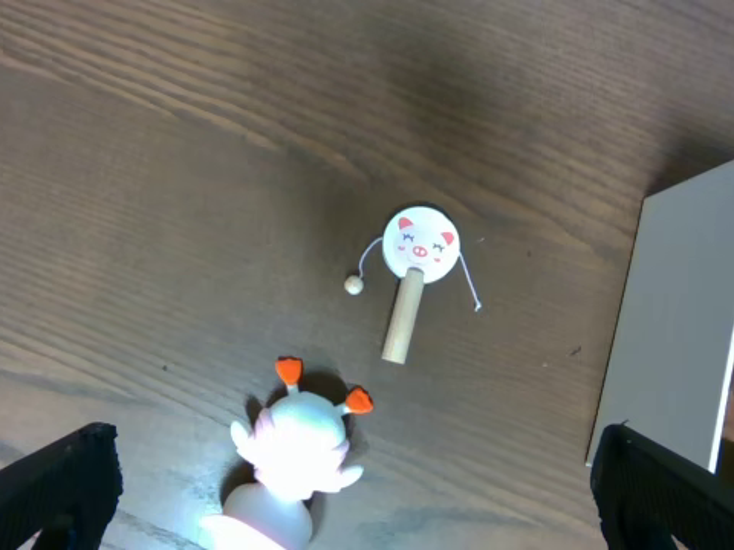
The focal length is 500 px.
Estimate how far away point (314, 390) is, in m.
0.316
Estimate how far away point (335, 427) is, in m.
0.279
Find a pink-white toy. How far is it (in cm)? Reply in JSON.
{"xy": [295, 443], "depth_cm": 26.8}
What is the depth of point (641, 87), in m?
0.356
